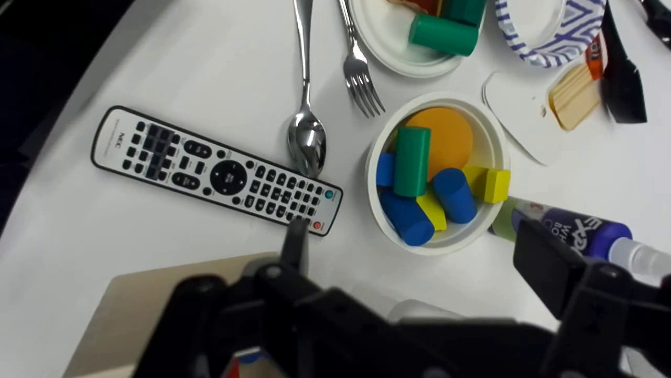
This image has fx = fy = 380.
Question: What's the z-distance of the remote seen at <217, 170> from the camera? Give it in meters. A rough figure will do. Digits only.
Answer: 0.33

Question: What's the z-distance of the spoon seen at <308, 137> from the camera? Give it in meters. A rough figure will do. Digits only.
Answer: 0.34

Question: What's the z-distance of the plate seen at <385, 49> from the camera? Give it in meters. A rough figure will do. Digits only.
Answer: 0.37

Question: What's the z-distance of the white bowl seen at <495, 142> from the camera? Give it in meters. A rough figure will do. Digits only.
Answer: 0.38

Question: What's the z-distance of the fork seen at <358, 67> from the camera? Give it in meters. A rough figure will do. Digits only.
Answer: 0.37

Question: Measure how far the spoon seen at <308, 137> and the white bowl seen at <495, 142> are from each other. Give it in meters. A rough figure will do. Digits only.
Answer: 0.18

